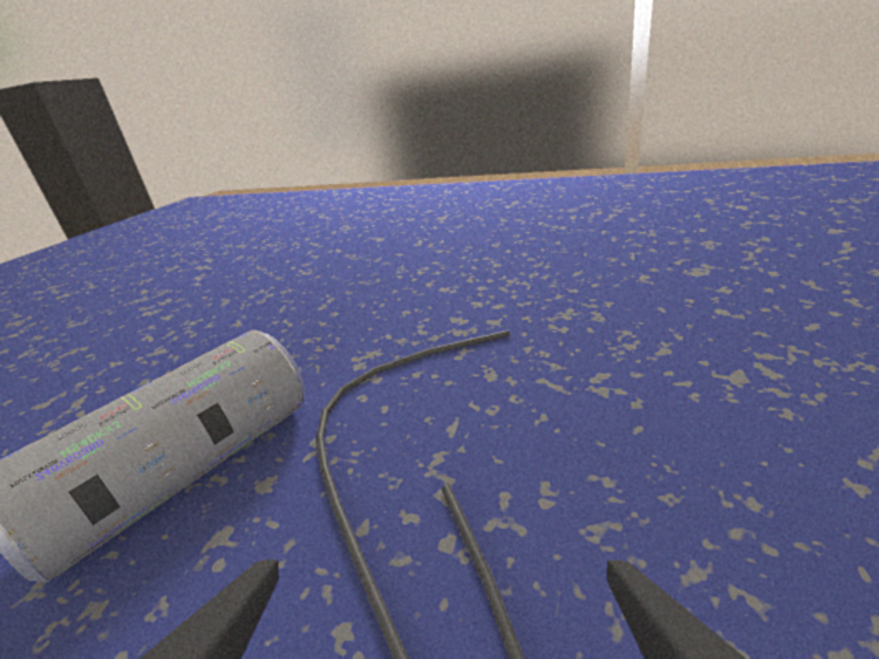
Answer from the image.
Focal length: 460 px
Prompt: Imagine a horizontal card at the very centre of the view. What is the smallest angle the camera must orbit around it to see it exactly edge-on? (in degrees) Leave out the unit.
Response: 29

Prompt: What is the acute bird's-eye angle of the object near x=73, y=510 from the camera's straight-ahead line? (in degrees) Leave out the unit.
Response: 43

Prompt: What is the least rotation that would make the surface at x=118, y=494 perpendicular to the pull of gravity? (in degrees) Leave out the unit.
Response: 83

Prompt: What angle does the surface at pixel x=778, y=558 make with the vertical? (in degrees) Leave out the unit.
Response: 90

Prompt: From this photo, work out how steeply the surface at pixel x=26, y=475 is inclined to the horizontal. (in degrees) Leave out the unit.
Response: 25

